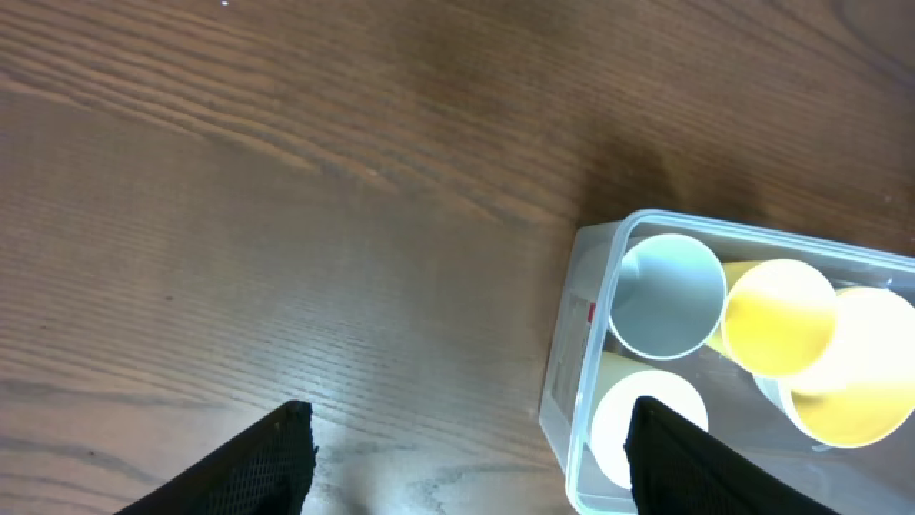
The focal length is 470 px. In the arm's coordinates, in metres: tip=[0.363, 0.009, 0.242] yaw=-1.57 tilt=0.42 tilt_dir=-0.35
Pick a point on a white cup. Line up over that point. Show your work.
White cup: pixel (672, 286)
Where the gripper would land: (406, 283)
Offset right in the image ≈ 0.181 m
Offset up in the image ≈ 0.002 m
Image right, in the arm's axes = (cos(yaw), sin(yaw)) = (cos(-1.57), sin(-1.57)) = (0.001, -1.000)
Image up, in the arm's axes = (-sin(yaw), cos(yaw)) = (1.000, 0.001)
Move = offset right × image right + offset up × image up = 0.181 × (0.001, -1.000) + 0.002 × (1.000, 0.001) = (0.002, -0.181) m
Target = tip + move = (0.363, 0.009) + (0.002, -0.181) = (0.365, -0.172) m
Distance to move = √(0.002² + (-0.181)²) = 0.181 m
Lined up before moving (within 0.02 m)? 0.181 ≥ 0.02, so no
